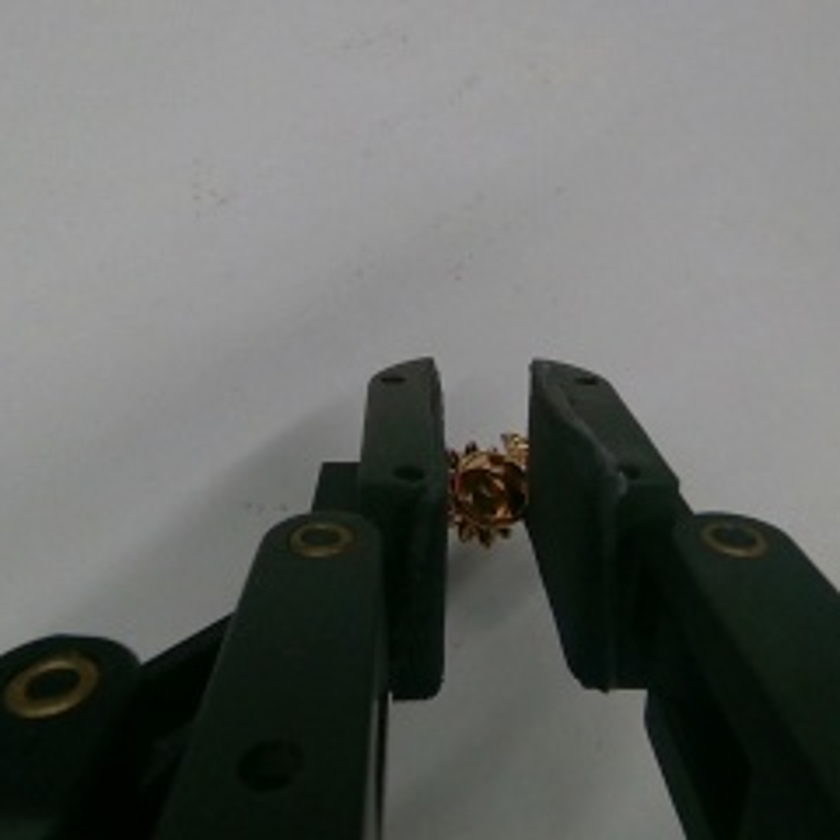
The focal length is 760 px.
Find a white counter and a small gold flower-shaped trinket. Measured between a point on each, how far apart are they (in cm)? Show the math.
White counter: pixel (40, 264), depth ≈ 13.6 cm
Small gold flower-shaped trinket: pixel (488, 488), depth ≈ 10.3 cm
Offset in the image plane ≈ 8.6 cm
Depth offset = 13.6 - 10.3 = 3.3 cm
Total distance = √(offset in the image plane² + depth offset²) = √(8.6² + 3.3²) = 9.2 cm
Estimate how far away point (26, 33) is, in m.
0.157
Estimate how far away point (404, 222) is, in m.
0.149
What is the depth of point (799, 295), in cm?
15.4
